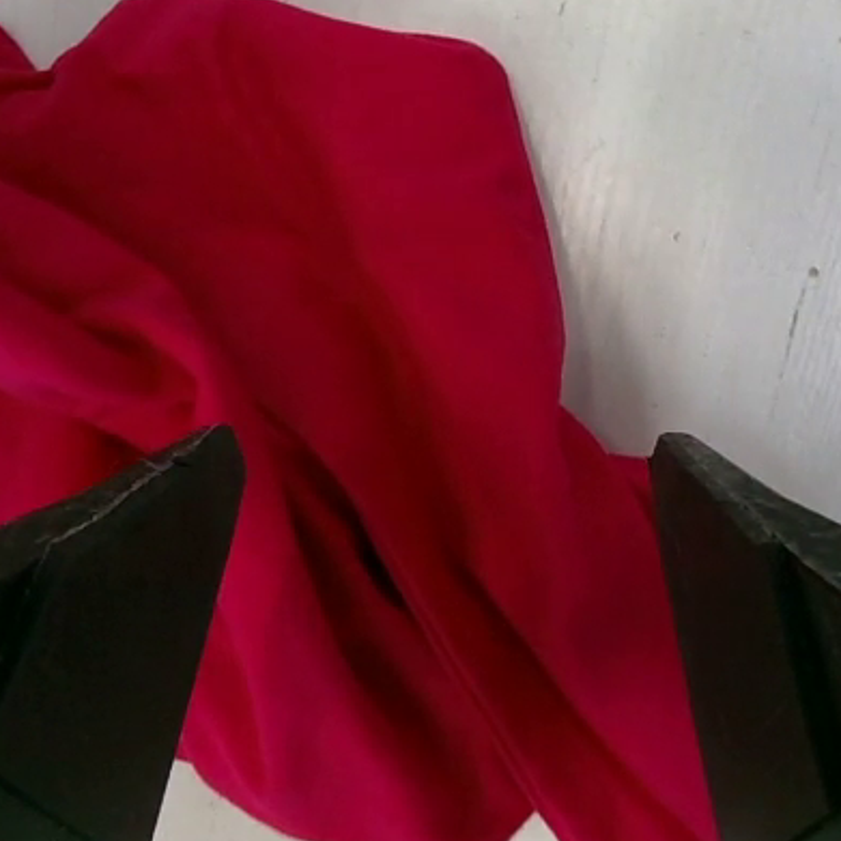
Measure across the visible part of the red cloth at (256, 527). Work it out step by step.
True size: about 20.7 cm
Endpoints: (254, 814), (262, 1)
Apparent size = sqrt((262 - 254)^2 + (814 - 1)^2) = 813 px
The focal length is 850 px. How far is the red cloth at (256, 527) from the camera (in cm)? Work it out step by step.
Depth = focal length * true size / apparent size = 850 * 20.7 / 813 = 21.6 cm
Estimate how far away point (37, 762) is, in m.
0.084
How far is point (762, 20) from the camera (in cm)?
20.7
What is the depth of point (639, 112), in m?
0.216
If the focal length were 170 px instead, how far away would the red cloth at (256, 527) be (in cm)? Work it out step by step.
Depth = focal length * true size / apparent size = 170 * 20.7 / 813 = 4.3 cm
